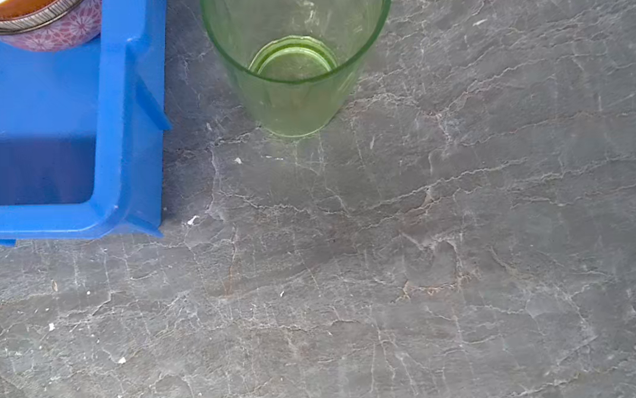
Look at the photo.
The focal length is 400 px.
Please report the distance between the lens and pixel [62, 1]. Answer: 19.3 cm
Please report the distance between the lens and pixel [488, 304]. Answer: 25.2 cm
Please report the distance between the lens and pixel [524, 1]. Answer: 29.3 cm
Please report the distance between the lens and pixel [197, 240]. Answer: 24.8 cm
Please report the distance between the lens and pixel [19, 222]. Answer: 14.8 cm
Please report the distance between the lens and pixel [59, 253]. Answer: 24.0 cm
